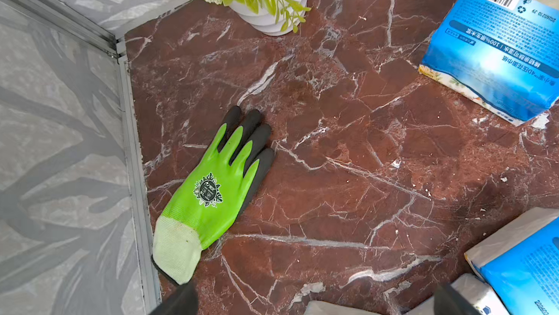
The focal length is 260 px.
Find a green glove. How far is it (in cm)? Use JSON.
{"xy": [214, 195], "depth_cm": 35.4}
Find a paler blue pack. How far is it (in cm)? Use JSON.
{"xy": [507, 49], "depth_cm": 25.4}
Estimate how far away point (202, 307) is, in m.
0.352
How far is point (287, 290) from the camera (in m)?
0.333
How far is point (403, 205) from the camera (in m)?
0.320
